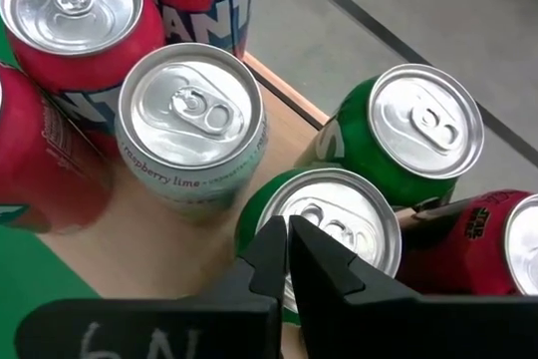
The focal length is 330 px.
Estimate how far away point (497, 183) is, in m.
1.33
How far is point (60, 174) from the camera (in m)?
0.15
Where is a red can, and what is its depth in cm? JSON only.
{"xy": [28, 174], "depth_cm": 12.9}
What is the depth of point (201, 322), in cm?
3.6
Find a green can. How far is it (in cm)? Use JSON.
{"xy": [402, 134], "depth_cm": 13.4}
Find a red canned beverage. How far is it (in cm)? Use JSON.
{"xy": [81, 40], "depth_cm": 12.5}
